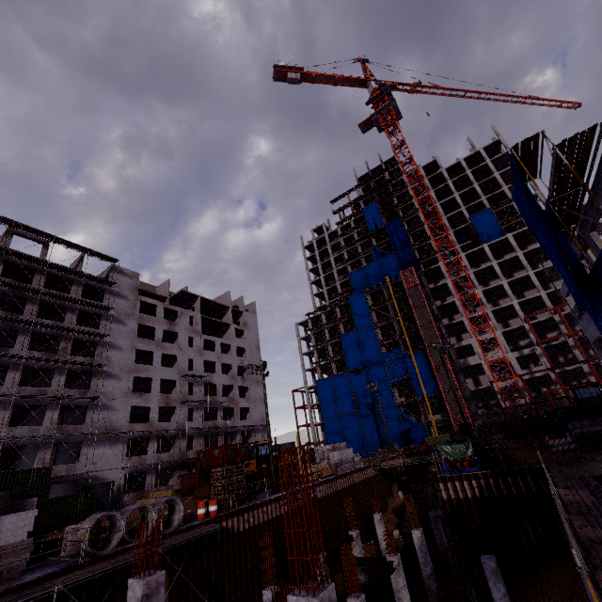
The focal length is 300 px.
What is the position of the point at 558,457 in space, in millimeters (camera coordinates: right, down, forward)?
(14476, 8813, 16938)

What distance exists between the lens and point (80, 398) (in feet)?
116

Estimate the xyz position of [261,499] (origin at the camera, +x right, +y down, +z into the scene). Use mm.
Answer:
(-3098, 15716, 23891)

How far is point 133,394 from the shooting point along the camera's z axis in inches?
1617

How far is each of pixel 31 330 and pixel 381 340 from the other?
5384 cm

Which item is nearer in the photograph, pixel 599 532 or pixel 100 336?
pixel 599 532

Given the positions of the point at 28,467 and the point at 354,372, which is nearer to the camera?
the point at 28,467

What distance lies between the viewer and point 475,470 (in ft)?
65.0

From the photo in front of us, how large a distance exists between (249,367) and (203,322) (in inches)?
1292

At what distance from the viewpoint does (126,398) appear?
132 feet

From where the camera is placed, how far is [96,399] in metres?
36.7

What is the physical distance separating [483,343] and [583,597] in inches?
1842

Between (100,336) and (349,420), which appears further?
(349,420)

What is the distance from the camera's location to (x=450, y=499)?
63.8ft

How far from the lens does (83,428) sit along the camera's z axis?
35094 millimetres

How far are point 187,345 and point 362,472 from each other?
33.4m

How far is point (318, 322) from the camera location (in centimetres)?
7750

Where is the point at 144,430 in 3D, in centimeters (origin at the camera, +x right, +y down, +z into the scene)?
(-2111, 1743, 4056)

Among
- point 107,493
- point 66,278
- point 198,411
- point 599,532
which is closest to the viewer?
point 599,532

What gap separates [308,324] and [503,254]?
4283 centimetres

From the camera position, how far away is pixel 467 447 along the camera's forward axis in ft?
66.6

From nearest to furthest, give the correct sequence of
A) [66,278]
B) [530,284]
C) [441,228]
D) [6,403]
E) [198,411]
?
[6,403], [66,278], [198,411], [530,284], [441,228]

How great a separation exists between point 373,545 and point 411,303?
39956 millimetres
